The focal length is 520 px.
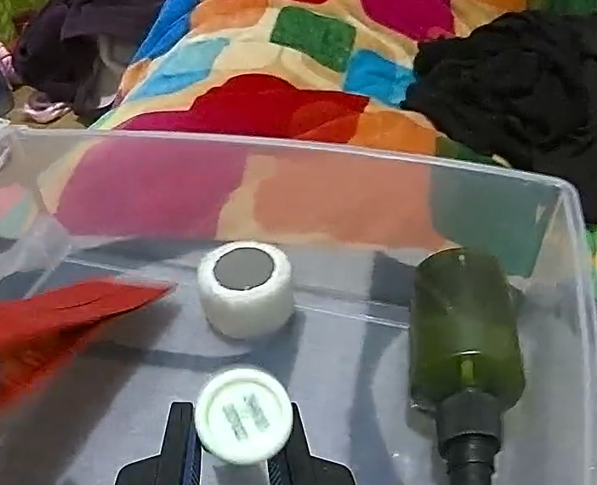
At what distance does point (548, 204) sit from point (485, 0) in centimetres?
62.3

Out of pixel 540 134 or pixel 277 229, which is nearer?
pixel 277 229

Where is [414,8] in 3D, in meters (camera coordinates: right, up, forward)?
(0.165, 0.318, 0.658)

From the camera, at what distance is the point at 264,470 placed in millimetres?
169

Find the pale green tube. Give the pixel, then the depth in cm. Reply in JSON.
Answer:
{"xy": [243, 414], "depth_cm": 9.8}

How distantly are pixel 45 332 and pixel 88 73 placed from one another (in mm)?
839

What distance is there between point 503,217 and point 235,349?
11.9 cm

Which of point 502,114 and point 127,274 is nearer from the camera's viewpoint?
point 127,274

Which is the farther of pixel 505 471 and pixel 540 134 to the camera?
pixel 540 134

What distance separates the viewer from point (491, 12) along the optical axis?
0.669m

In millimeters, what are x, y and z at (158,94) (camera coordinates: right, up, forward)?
(-151, 168, 556)

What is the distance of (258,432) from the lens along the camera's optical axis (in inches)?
3.72

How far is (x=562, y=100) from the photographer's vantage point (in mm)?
513

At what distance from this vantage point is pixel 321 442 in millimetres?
179

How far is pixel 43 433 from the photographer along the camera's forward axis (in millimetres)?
184

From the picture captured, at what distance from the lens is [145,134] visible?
21.1 centimetres

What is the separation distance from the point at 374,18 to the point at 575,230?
1.889 ft

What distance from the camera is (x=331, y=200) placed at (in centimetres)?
20.5
